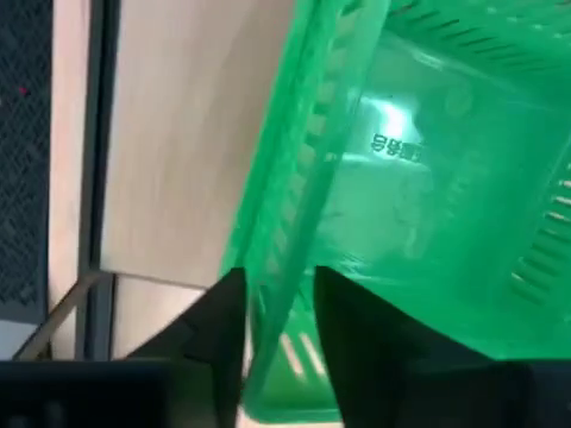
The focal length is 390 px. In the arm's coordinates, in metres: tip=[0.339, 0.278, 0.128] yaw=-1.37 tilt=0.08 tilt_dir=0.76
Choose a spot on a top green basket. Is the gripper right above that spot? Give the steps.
Top green basket: pixel (431, 178)
Where the gripper would land: (279, 285)
Error right in the picture ≈ 0.068 m
Error up in the picture ≈ 0.019 m
Picture right, in the arm's axes = (cos(yaw), sin(yaw)) = (cos(-1.37), sin(-1.37)) = (0.199, -0.980)
Picture up, in the arm's axes = (-sin(yaw), cos(yaw)) = (0.980, 0.199)
Move = error right × picture right + error up × picture up = 0.068 × (0.199, -0.980) + 0.019 × (0.980, 0.199) = (0.032, -0.063) m
Target = tip + move = (0.339, 0.278) + (0.032, -0.063) = (0.371, 0.215) m
Distance to move = √(0.032² + (-0.063)²) = 0.071 m
Lined up (within 0.02 m)? 0.071 ≥ 0.02, so no
